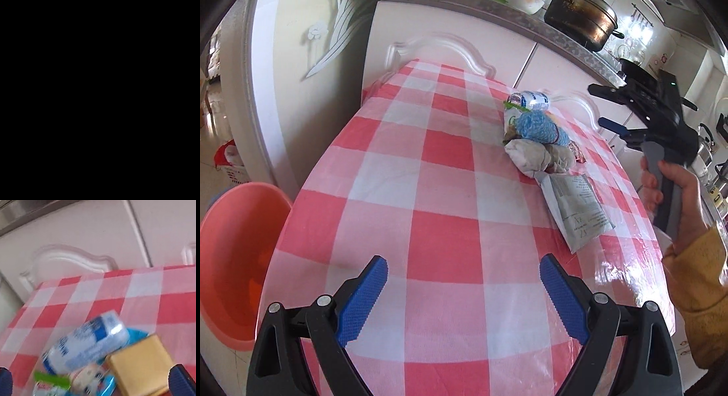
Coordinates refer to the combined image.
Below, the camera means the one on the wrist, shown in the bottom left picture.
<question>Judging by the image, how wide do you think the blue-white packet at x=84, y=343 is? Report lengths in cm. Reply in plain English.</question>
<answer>The width across the blue-white packet at x=84, y=343 works out to 3.9 centimetres.</answer>
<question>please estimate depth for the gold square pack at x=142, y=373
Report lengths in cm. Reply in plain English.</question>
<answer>Seen from the camera, the gold square pack at x=142, y=373 lies at a depth of 18.9 centimetres.</answer>
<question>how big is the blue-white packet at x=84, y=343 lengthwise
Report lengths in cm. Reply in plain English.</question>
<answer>The maximum extent of the blue-white packet at x=84, y=343 is roughly 9.6 centimetres.</answer>
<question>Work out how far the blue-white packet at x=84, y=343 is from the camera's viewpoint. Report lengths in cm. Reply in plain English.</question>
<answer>Looking through the camera, the blue-white packet at x=84, y=343 is about 20.6 centimetres away.</answer>
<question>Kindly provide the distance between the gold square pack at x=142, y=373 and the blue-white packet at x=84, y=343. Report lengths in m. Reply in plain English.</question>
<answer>The distance of the gold square pack at x=142, y=373 from the blue-white packet at x=84, y=343 is about 0.065 metres.</answer>
